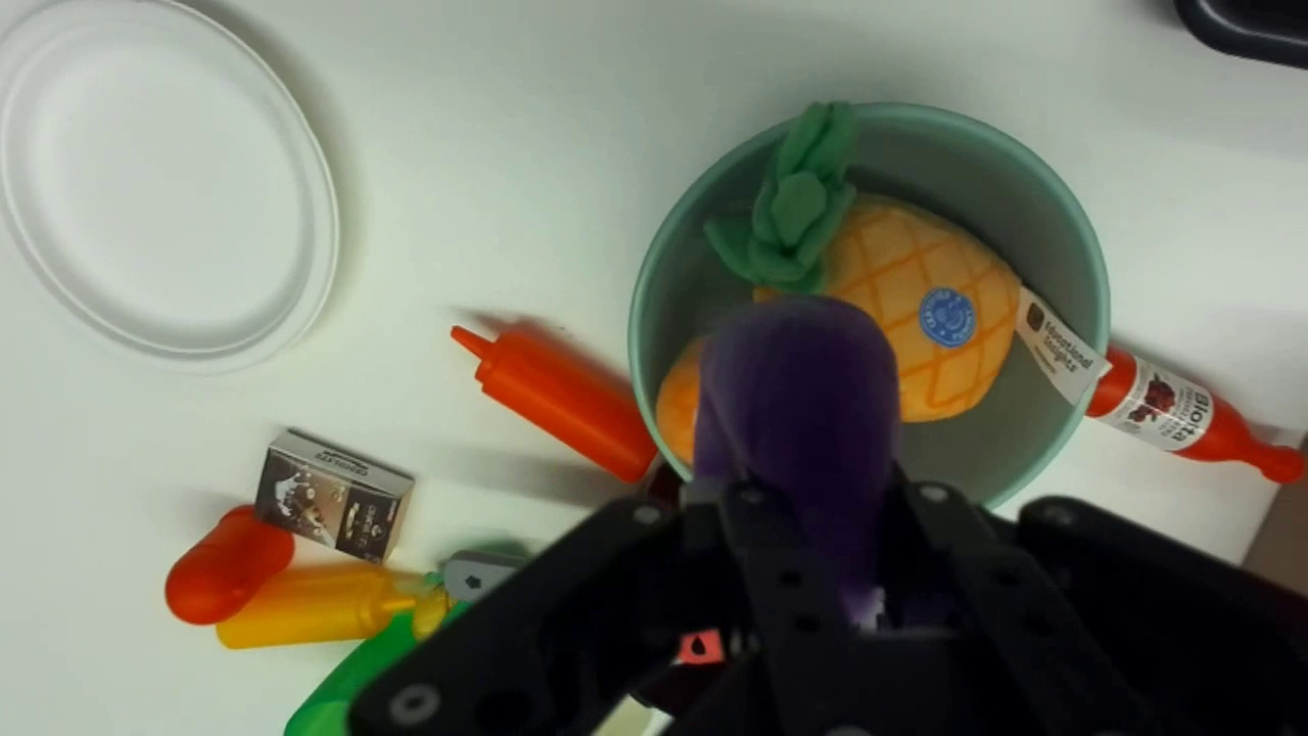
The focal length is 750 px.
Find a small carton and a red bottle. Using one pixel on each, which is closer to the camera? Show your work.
Small carton: pixel (331, 498), depth ≈ 39.7 cm
Red bottle: pixel (567, 404), depth ≈ 35.3 cm
Compare the depths: 35.3 < 39.7
Answer: red bottle
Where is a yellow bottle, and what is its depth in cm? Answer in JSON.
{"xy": [313, 604], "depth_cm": 41.0}
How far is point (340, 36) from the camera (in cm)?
33.2
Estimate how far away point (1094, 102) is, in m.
0.311
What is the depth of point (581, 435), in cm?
35.6
